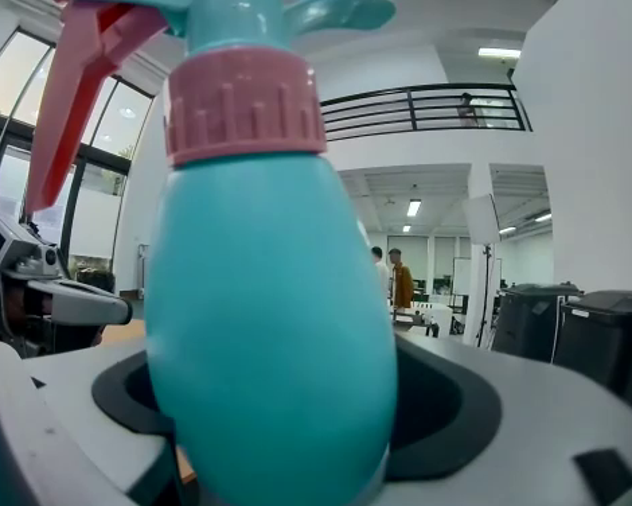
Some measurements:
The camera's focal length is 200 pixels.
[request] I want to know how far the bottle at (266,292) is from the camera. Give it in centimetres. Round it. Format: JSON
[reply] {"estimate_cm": 13}
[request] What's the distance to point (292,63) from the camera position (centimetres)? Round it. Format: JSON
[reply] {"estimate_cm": 12}
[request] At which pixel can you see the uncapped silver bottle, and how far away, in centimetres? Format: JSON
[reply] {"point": null, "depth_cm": null}
